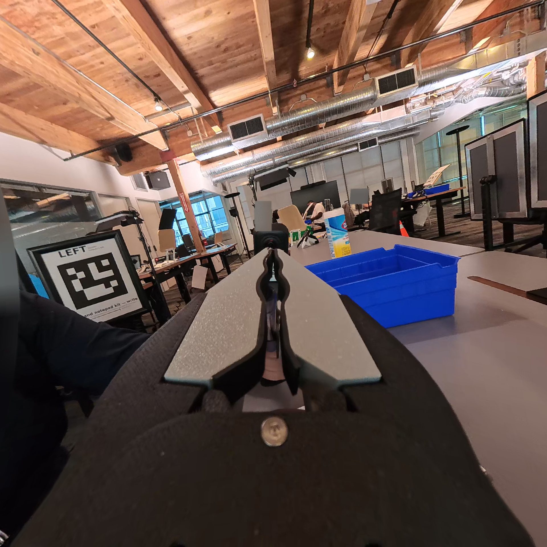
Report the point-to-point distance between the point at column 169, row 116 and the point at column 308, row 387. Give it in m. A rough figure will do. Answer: 5.3 meters
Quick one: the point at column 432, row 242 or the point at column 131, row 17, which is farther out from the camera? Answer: The point at column 131, row 17
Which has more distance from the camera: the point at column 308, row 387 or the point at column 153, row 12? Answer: The point at column 153, row 12
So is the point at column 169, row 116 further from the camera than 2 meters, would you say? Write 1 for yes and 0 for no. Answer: 1
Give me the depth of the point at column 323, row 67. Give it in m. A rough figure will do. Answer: 4.0 meters
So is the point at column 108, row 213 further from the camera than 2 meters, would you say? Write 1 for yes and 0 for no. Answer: 1
